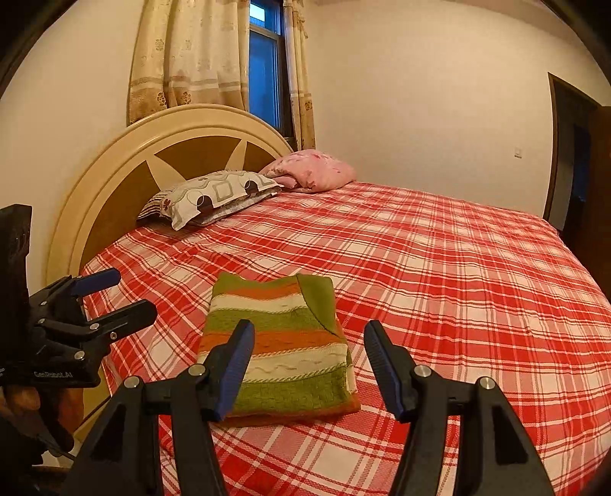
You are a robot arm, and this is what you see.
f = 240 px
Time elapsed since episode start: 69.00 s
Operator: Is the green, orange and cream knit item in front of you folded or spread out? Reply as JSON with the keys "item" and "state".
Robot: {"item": "striped knit item", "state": "folded"}
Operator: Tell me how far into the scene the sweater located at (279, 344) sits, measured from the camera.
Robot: 292 millimeters.
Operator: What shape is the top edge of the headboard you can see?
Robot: A rounded arch
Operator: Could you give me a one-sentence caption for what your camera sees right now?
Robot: A robot gripper reaches toward a folded striped knit garment on a bed in a bedroom.
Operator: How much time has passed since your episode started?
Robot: 69.00 s
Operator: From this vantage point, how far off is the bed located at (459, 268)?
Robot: 524 millimeters.
